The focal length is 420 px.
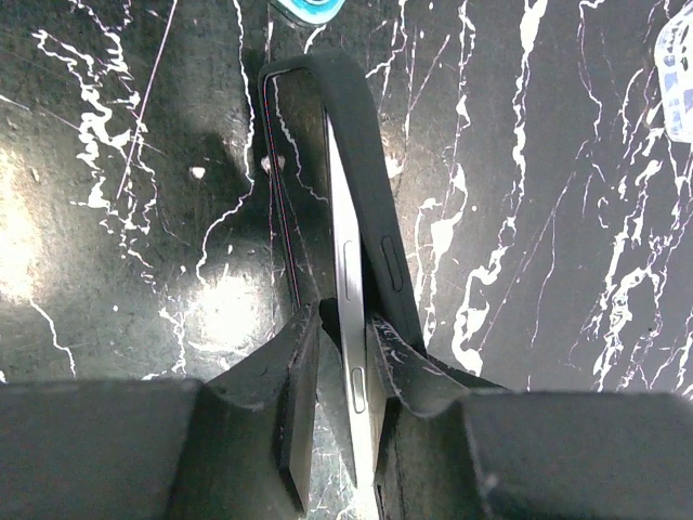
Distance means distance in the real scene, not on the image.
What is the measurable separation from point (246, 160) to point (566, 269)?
0.209 m

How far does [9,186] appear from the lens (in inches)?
5.54

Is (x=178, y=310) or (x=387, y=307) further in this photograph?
(x=178, y=310)

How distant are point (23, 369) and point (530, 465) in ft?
0.629

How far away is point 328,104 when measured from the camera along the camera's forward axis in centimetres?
10.3

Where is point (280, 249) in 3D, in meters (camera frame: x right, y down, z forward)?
(-0.030, -0.006, 0.186)

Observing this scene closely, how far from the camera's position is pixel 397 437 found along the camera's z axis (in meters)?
0.065

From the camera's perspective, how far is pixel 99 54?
139mm

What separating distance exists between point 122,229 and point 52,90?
0.050 m

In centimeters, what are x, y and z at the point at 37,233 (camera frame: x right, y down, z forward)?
(-11.0, -1.1, 14.8)

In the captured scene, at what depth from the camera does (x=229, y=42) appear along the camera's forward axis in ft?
0.500

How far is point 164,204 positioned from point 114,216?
0.059ft

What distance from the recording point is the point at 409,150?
7.68 inches

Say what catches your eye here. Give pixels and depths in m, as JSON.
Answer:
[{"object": "black phone case", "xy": [352, 130], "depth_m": 0.107}]

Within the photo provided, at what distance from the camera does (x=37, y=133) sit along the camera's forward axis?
5.47 inches

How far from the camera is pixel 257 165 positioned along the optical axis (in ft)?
0.559

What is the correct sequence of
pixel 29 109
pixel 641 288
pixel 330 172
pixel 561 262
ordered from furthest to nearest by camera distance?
pixel 641 288 → pixel 561 262 → pixel 29 109 → pixel 330 172

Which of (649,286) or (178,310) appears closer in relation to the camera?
(178,310)
